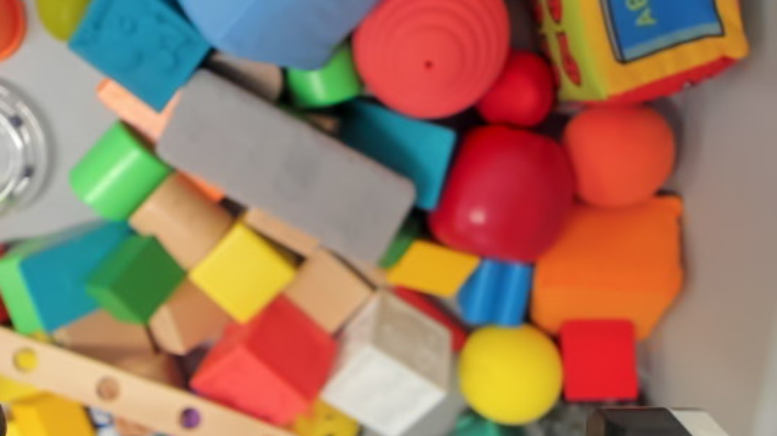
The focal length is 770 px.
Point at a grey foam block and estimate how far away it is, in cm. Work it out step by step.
Location: (285, 165)
Edges: (168, 106), (398, 229)
Span in the image = √((398 − 168)² + (229 − 106)²) = 261 px
True span ≈ 12.7 cm
Depth = focal length × true span ÷ span in the image = 770 × 12.7 ÷ 261 = 37.5 cm
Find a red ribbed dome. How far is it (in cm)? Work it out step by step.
Location: (431, 36)
Edges: (382, 0), (495, 81)
Span in the image = √((495 − 382)² + (81 − 0)²) = 139 px
True span ≈ 6.8 cm
Depth = focal length × true span ÷ span in the image = 770 × 6.8 ÷ 139 = 37.7 cm
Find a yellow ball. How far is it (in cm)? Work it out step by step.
Location: (510, 375)
Edges: (457, 375), (562, 375)
Span in the image = 562 − 457 = 105 px
True span ≈ 5.9 cm
Depth = focal length × true span ÷ span in the image = 770 × 5.9 ÷ 105 = 43.3 cm
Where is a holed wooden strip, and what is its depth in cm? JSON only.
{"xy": [73, 375], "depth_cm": 43.0}
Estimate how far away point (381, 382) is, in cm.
42.2
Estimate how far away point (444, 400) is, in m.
0.490
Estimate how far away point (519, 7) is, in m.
0.417
